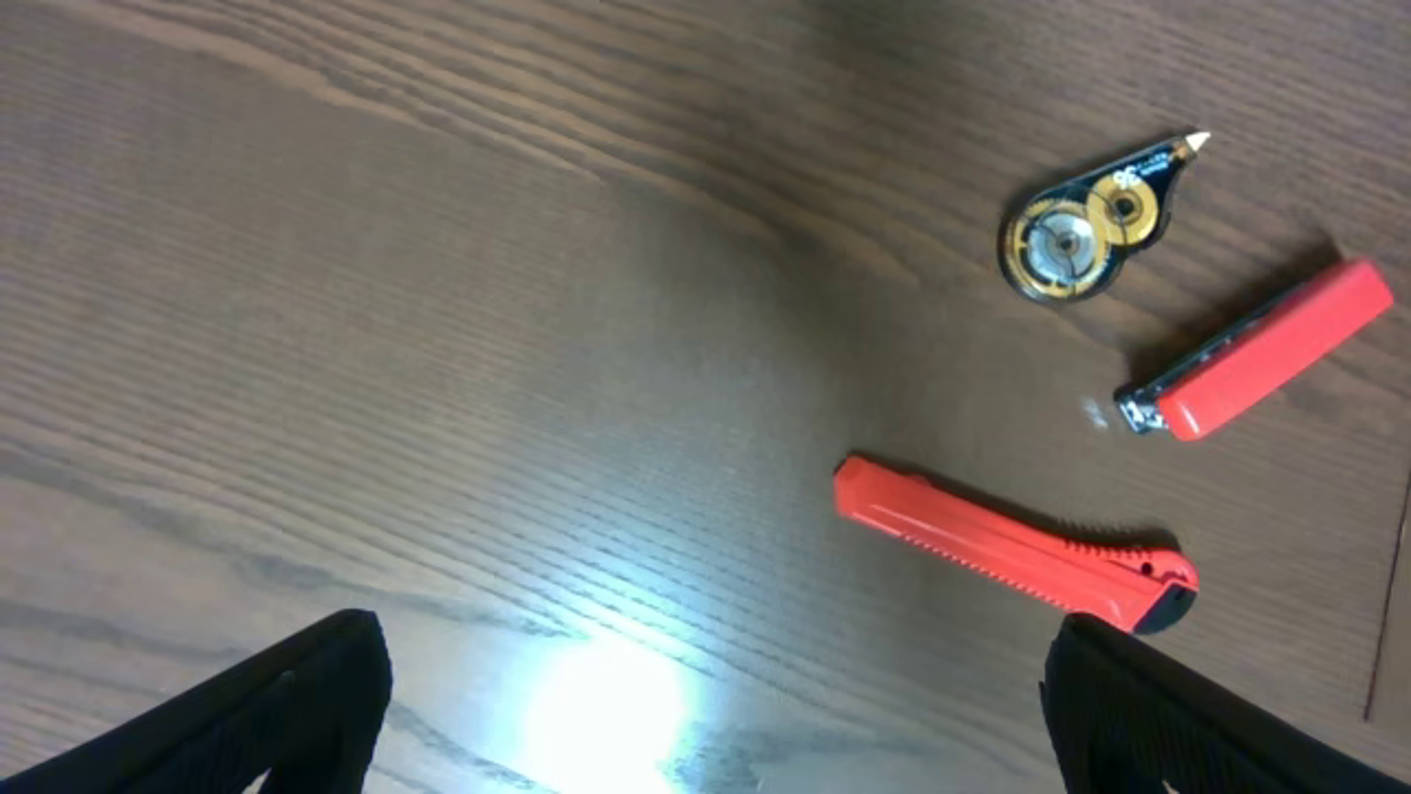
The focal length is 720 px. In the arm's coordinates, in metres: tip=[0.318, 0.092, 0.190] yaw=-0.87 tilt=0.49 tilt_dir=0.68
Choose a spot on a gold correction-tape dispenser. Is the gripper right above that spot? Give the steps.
Gold correction-tape dispenser: at (1094, 219)
Spot straight below the gripper: (703, 496)
Offset right in the picture: about 0.156 m
Offset up in the picture: about 0.113 m
Picture right, in the arm's axes = (cos(yaw), sin(yaw)) = (cos(-0.87), sin(-0.87)) = (0.645, -0.764)
Picture up, in the arm's axes = (-sin(yaw), cos(yaw)) = (0.764, 0.645)
Move = offset right * picture right + offset up * picture up = 0.156 * (0.645, -0.764) + 0.113 * (0.764, 0.645) = (0.187, -0.046) m
Target = tip + move = (0.318, 0.092) + (0.187, -0.046) = (0.505, 0.046) m
Length of the move = sqrt(0.187^2 + (-0.046)^2) = 0.193 m
Lined up (within 0.02 m)? 0.193 >= 0.02, so no
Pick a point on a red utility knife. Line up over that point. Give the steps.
Red utility knife: at (1134, 585)
Spot straight below the gripper: (703, 496)
Offset right in the picture: about 0.170 m
Offset up in the picture: about -0.032 m
Picture right, in the arm's axes = (cos(yaw), sin(yaw)) = (cos(-0.87), sin(-0.87)) = (0.645, -0.764)
Picture up, in the arm's axes = (-sin(yaw), cos(yaw)) = (0.764, 0.645)
Move = offset right * picture right + offset up * picture up = 0.170 * (0.645, -0.764) + (-0.032) * (0.764, 0.645) = (0.085, -0.151) m
Target = tip + move = (0.318, 0.092) + (0.085, -0.151) = (0.403, -0.059) m
Length of the move = sqrt(0.085^2 + (-0.151)^2) = 0.173 m
Already lined up (within 0.02 m)? 0.173 >= 0.02, so no
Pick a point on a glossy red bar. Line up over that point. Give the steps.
Glossy red bar: at (1345, 296)
Spot straight below the gripper: (703, 496)
Offset right in the picture: about 0.239 m
Offset up in the picture: about 0.078 m
Picture right, in the arm's axes = (cos(yaw), sin(yaw)) = (cos(-0.87), sin(-0.87)) = (0.645, -0.764)
Picture up, in the arm's axes = (-sin(yaw), cos(yaw)) = (0.764, 0.645)
Move = offset right * picture right + offset up * picture up = 0.239 * (0.645, -0.764) + 0.078 * (0.764, 0.645) = (0.214, -0.132) m
Target = tip + move = (0.318, 0.092) + (0.214, -0.132) = (0.532, -0.040) m
Length of the move = sqrt(0.214^2 + (-0.132)^2) = 0.251 m
Already lined up (within 0.02 m)? 0.251 >= 0.02, so no
